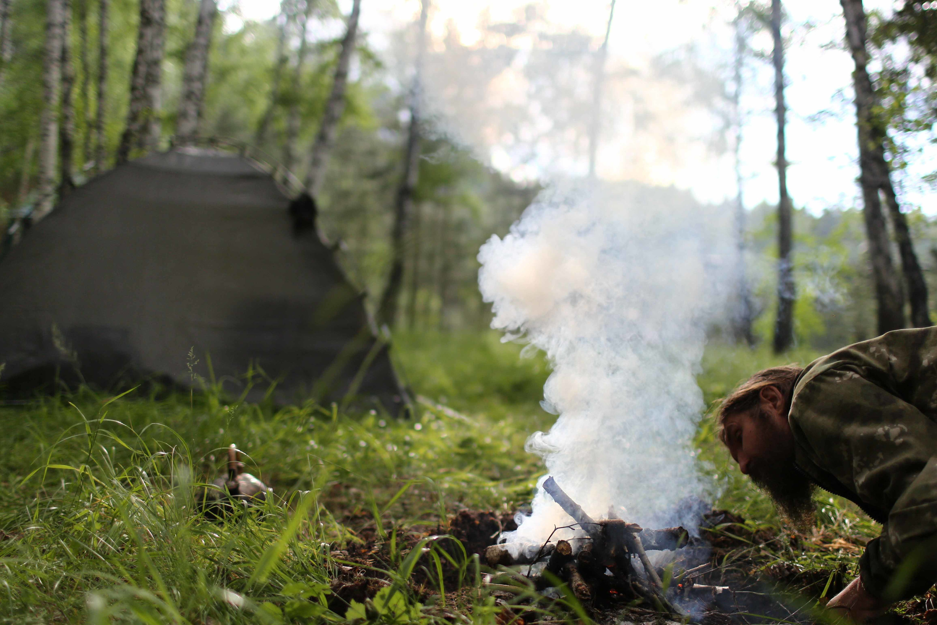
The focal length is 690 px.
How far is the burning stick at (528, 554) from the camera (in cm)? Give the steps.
Edges: (485, 555), (572, 550)
True size ≈ 31.6 cm
Size in pixels = √((572 − 485)² + (555 − 550)²) = 87 px
Distance = focal length × true size / size in pixels = 690 × 31.6 / 87 = 250.6 cm
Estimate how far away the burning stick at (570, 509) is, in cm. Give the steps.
Edges: (544, 480), (598, 534)
True size ≈ 27.0 cm
Size in pixels = √((598 − 544)² + (534 − 480)²) = 76 px
Distance = focal length × true size / size in pixels = 690 × 27.0 / 76 = 245.1 cm
